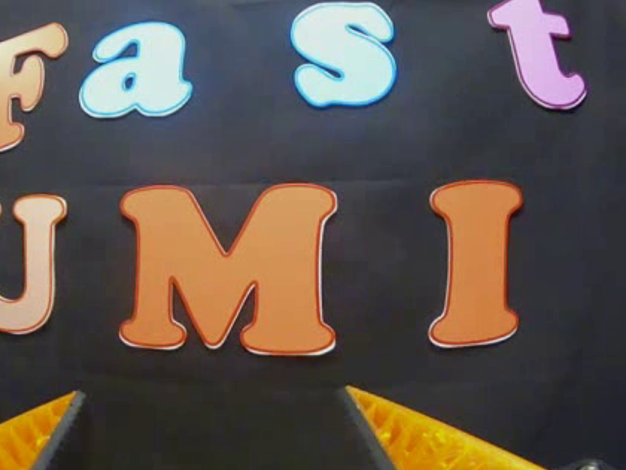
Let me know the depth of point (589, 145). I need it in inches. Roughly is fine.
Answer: 30 in.
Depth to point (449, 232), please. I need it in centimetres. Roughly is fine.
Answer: 77 cm.
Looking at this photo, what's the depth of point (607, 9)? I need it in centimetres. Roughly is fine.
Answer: 78 cm.
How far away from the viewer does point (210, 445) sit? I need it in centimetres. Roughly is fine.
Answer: 76 cm.
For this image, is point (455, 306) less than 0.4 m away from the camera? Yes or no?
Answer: No.
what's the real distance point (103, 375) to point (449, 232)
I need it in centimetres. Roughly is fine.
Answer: 66 cm.
